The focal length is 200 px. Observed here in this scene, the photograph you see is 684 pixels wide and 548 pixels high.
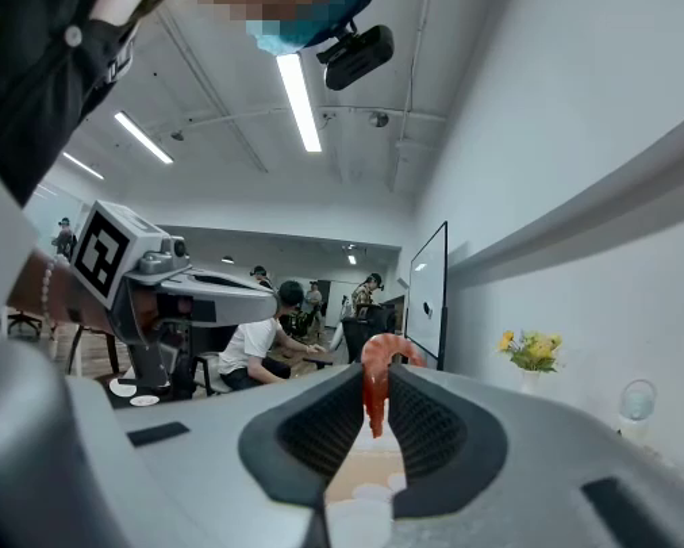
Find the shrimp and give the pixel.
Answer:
(377, 382)

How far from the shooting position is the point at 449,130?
1555 mm

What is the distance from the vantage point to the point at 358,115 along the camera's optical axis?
206.1cm

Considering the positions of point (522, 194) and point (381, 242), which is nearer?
point (522, 194)

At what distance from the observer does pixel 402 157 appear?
2419mm

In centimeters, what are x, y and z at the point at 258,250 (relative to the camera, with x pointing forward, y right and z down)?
(559.8, -232.5, -62.6)

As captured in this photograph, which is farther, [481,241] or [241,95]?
[241,95]

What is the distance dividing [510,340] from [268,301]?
2.210 ft

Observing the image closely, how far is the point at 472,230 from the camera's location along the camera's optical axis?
1121 mm

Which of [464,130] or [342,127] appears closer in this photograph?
[464,130]

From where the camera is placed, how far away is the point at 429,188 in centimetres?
225.9

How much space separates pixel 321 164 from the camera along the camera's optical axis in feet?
10.832

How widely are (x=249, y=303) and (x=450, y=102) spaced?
7.878ft

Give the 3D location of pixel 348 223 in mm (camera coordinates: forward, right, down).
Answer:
(3316, 90, -826)

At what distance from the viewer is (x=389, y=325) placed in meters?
1.325

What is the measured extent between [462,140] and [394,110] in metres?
0.834

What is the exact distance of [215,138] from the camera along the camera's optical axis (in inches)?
115.56

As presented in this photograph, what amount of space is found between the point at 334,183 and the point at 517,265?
3.256 m
